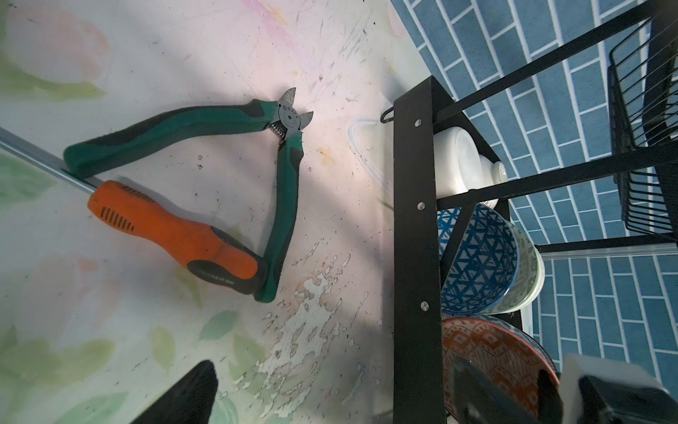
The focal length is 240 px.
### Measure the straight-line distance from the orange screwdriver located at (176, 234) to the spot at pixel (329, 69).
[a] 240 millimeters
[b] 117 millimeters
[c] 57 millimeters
[a] 240 millimeters

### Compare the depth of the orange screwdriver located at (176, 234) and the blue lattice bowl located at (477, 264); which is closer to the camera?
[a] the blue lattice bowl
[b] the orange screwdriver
[b] the orange screwdriver

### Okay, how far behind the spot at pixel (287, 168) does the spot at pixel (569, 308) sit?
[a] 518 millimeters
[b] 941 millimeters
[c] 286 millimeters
[a] 518 millimeters

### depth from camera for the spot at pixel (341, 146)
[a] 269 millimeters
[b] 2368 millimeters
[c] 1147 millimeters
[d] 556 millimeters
[a] 269 millimeters

